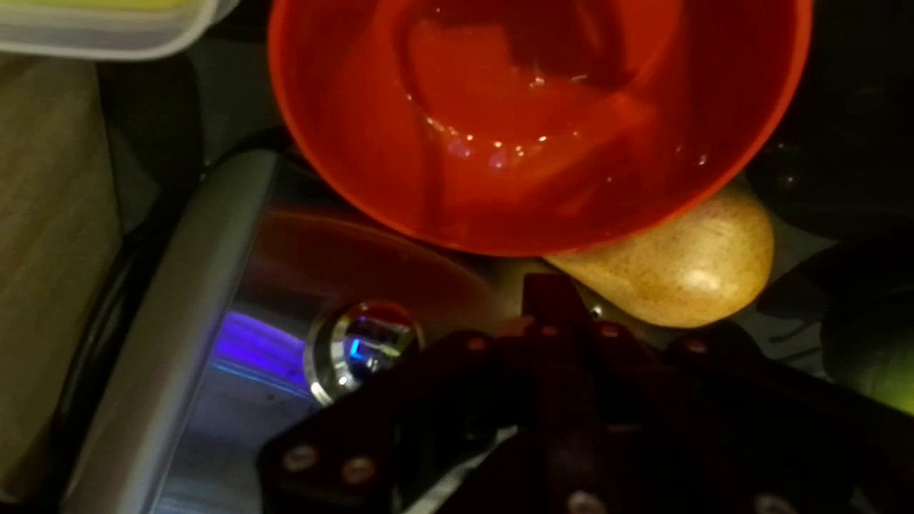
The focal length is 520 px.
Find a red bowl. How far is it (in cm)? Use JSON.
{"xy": [525, 126], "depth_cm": 19.4}
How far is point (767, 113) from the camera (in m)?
0.132
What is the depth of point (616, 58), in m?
0.174
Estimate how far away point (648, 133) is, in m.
0.173
